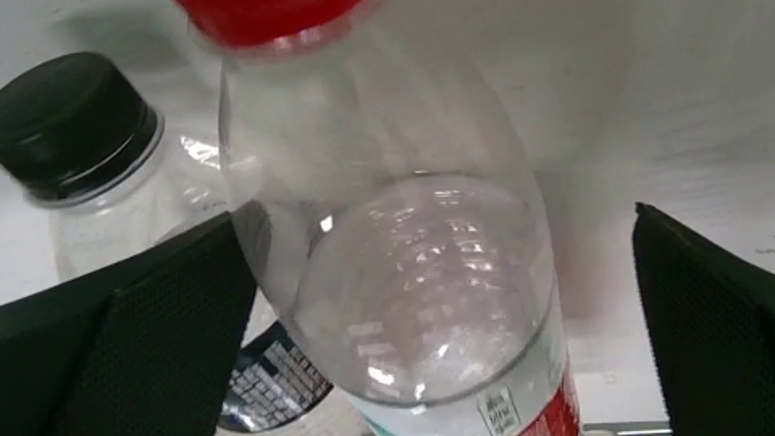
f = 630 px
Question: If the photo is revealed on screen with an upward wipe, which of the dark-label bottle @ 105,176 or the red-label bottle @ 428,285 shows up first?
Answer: The red-label bottle

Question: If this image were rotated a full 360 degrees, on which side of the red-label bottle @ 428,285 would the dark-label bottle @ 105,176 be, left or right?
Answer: Left

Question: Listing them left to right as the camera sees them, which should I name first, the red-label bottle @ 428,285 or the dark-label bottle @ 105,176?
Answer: The dark-label bottle

